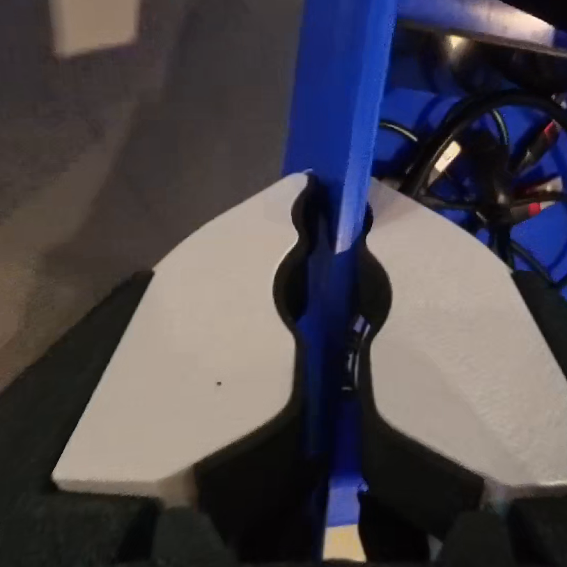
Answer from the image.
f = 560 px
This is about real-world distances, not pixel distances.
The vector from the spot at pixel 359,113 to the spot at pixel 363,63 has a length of 0.4in.
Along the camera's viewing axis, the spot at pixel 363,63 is 3.9in out.
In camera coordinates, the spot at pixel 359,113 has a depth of 4.0in.
